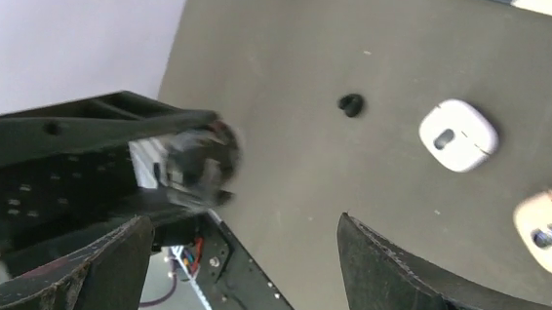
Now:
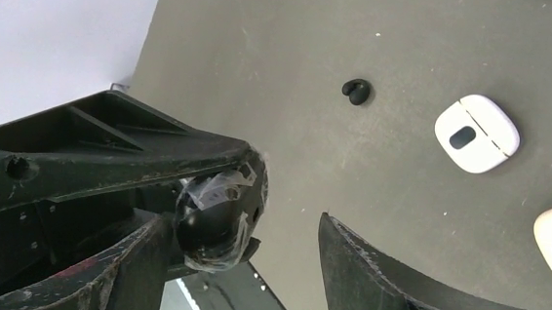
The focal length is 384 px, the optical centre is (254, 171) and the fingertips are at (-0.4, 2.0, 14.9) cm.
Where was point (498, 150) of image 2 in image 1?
[478, 149]
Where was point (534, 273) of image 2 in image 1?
[521, 262]
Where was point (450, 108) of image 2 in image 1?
[431, 113]
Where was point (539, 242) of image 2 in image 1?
[521, 232]
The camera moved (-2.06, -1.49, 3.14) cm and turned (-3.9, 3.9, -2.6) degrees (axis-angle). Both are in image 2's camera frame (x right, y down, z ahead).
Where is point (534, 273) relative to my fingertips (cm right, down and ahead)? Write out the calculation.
Match in image 1: (521, 262)
Lens distortion: small
Corrected for the turn = (521, 262) rotated by (3.9, -3.9, 2.6) degrees = (477, 242)
Shift in x = 477 − 534 = -57 px
Pixels from centre = 477 − 254 = 223 px
Depth = (focal length × move right − pixels from centre × move ahead) ÷ shift = (384 × (-2.06) − 223 × 3.14) ÷ (-57) = (-791.04 − 700.22) ÷ (-57) = -1491.26 ÷ (-57) = 26.2 cm
Right of the camera ≈ 19.5 cm
Down from the camera ≈ 7.0 cm
Offset = (right, down, depth) − fingertips = (19.5, 7.0, 26.2) − (-0.4, 2.0, 14.9) = (19.9, 5.0, 11.3) cm
Between the fingers? no
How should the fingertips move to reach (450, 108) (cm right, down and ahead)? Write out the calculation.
Match in image 1: (431, 113)
Lens distortion: small
Corrected for the turn = (431, 113) rotated by (3.9, -3.9, 2.6) degrees = (405, 95)
Shift in x = 405 − 450 = -45 px
Pixels from centre = 405 − 254 = 151 px
Depth = (focal length × move right − pixels from centre × move ahead) ÷ shift = (384 × (-2.06) − 151 × 3.14) ÷ (-45) = (-791.04 − 474.14) ÷ (-45) = -1265.18 ÷ (-45) = 28.1 cm
Right of the camera ≈ 14.5 cm
Down from the camera ≈ -4.7 cm
Offset = (right, down, depth) − fingertips = (14.5, -4.7, 28.1) − (-0.4, 2.0, 14.9) = (14.9, -6.7, 13.2) cm
Between the fingers? no
